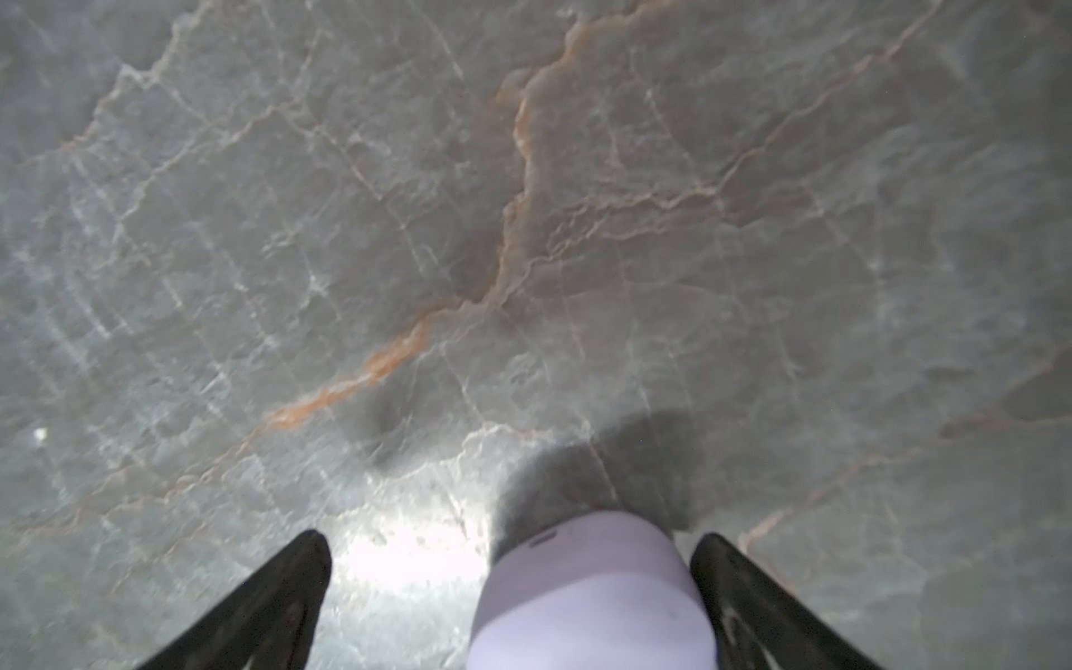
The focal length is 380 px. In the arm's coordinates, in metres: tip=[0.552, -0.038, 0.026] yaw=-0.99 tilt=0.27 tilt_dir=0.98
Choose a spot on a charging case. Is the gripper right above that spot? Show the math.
Charging case: at (589, 598)
Going straight down, the gripper lands at: (514, 513)
Gap right in the picture ~ 0.019 m
Gap up in the picture ~ 0.002 m
Picture right, in the arm's axes = (cos(yaw), sin(yaw)) = (cos(-0.99), sin(-0.99)) = (0.549, -0.836)
Picture up, in the arm's axes = (-sin(yaw), cos(yaw)) = (0.836, 0.549)
Move = gap right * picture right + gap up * picture up = 0.019 * (0.549, -0.836) + 0.002 * (0.836, 0.549) = (0.012, -0.015) m
Goal = tip + move = (0.552, -0.038) + (0.012, -0.015) = (0.564, -0.053) m
Length of the move = sqrt(0.012**2 + (-0.015)**2) = 0.019 m
Lined up (within 0.02 m)? 0.019 < 0.02, so yes
